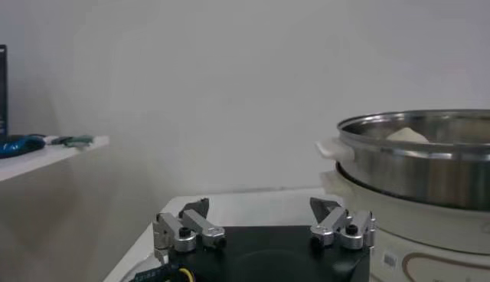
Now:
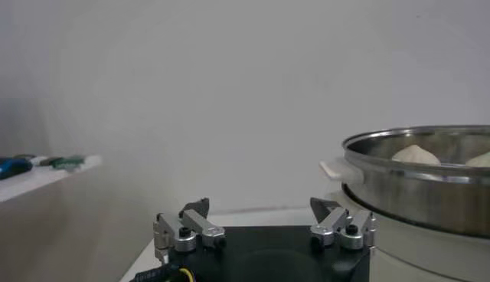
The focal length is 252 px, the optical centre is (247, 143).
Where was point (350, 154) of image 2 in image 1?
[344, 134]
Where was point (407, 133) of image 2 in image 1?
[400, 117]
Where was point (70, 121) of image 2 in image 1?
[76, 103]
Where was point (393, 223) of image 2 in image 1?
[381, 197]
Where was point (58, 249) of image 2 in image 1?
[68, 225]
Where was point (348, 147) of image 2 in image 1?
[343, 128]
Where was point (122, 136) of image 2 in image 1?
[127, 118]
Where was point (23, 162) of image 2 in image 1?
[36, 141]
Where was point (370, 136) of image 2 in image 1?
[365, 119]
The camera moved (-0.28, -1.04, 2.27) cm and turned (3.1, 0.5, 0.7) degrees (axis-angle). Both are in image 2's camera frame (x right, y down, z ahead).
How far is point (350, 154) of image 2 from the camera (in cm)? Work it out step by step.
Same point in image 1: (344, 134)
Lens distortion: small
Corrected for the turn = (344, 134) rotated by (-3.1, -0.5, -0.7) degrees = (341, 146)
Shift in x = 341 − 350 = -9 px, too small to triangulate
Depth ≈ 35.3 cm
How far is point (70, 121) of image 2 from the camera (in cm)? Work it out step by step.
Same point in image 1: (76, 103)
Lens distortion: small
Corrected for the turn = (76, 103) rotated by (-3.1, -0.5, -0.7) degrees = (74, 119)
Shift in x = 74 − 70 = 4 px, too small to triangulate
Depth ≈ 68.4 cm
